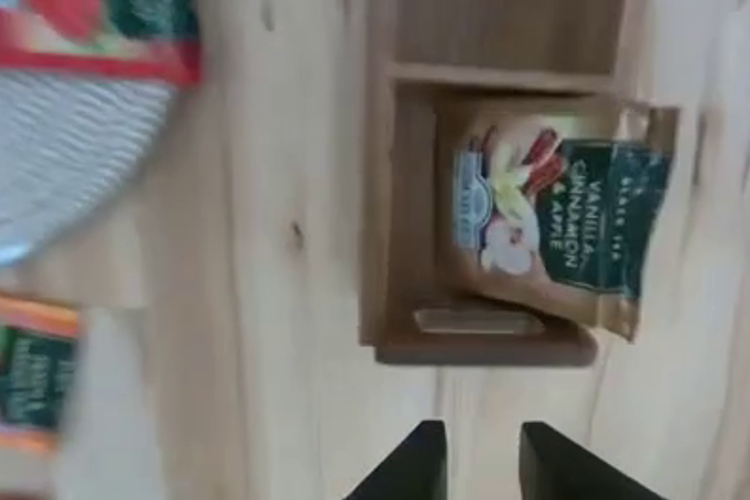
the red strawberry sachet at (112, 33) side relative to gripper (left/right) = Left.
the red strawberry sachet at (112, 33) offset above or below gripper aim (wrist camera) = 8 cm up.
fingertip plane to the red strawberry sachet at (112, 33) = 11 cm.
